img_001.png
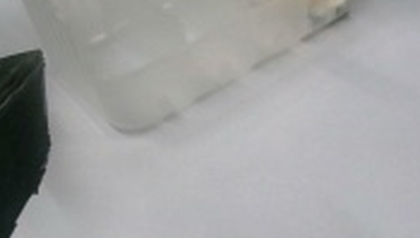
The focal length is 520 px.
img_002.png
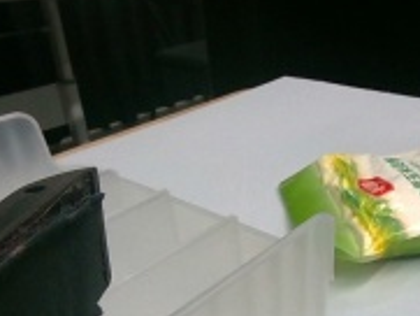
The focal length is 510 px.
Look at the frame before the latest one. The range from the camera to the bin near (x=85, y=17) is 0.415 metres.
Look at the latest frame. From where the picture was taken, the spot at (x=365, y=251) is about 0.279 metres away.
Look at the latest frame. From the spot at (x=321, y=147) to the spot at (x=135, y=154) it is 0.183 metres.
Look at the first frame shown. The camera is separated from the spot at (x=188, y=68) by 0.321 metres.
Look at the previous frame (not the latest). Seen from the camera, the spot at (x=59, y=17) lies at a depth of 0.284 metres.
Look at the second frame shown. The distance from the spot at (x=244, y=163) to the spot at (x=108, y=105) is 2.184 metres.
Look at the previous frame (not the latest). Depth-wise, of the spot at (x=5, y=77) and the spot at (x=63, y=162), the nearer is the spot at (x=5, y=77).
